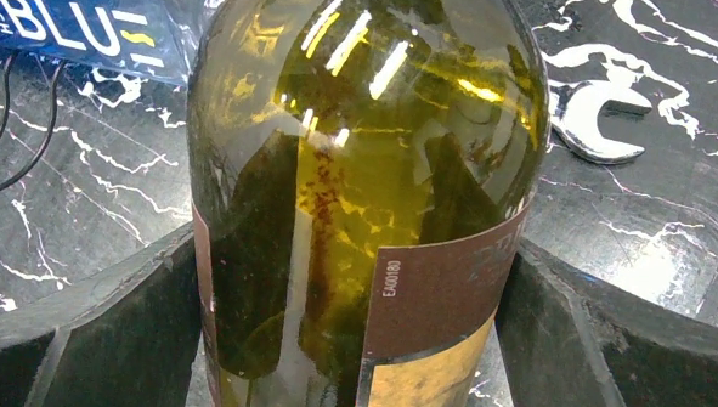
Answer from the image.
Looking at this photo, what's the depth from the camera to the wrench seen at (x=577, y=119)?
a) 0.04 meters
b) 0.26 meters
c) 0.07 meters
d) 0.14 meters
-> b
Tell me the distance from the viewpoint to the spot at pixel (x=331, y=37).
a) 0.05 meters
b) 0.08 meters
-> b
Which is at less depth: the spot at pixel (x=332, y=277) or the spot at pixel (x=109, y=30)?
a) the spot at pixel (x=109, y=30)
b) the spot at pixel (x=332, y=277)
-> b
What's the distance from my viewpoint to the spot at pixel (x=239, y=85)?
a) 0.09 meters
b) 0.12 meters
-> a
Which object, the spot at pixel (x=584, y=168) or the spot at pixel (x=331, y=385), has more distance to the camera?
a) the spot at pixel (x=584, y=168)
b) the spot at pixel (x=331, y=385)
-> a
